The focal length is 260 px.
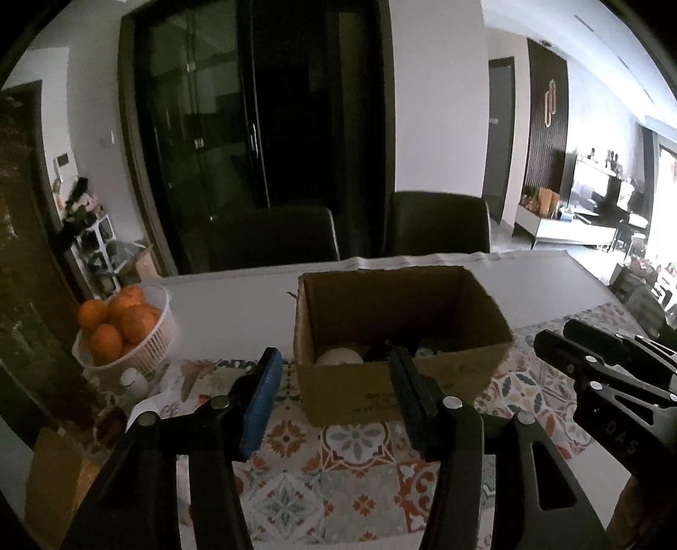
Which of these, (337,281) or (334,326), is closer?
(337,281)

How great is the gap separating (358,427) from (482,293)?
239 mm

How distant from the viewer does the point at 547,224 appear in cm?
188.6

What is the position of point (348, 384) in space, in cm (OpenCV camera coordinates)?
(1.3, 9.5, 24.2)

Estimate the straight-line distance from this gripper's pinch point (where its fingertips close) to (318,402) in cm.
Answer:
16.4

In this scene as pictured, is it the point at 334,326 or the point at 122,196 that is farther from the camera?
the point at 122,196

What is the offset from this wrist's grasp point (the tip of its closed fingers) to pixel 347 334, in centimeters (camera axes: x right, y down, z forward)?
(1.8, 3.8, 27.1)

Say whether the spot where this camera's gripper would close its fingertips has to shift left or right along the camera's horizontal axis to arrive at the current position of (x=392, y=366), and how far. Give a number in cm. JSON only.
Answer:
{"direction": "right", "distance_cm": 2.4}

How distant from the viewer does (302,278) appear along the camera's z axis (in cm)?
33.1

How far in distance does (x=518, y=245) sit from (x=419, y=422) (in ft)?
9.529

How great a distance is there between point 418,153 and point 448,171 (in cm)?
22.7

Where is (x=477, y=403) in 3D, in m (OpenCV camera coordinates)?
(0.210, 0.172, 0.318)

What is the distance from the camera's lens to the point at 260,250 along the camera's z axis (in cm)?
68.1

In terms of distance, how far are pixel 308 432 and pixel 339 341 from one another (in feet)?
0.504

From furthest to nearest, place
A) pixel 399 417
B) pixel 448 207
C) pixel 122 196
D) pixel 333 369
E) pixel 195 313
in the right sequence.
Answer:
pixel 122 196 → pixel 448 207 → pixel 195 313 → pixel 399 417 → pixel 333 369

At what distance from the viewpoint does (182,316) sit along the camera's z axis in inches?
19.93

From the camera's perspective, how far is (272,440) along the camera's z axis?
11.79 inches

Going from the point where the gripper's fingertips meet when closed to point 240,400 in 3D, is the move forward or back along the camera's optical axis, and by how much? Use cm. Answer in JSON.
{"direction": "back", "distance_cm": 5.5}

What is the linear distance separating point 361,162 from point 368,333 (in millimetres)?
1347

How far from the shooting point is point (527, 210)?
6.640ft

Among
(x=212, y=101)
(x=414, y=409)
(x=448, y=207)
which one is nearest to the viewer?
(x=414, y=409)

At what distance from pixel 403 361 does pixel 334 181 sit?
1.558 m

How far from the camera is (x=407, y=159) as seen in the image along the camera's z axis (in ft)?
4.106

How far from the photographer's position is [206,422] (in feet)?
0.202

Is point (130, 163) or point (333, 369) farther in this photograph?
point (130, 163)

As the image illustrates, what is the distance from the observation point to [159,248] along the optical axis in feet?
4.706

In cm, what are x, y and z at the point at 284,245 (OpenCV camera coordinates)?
(-13.6, -11.4, 68.0)
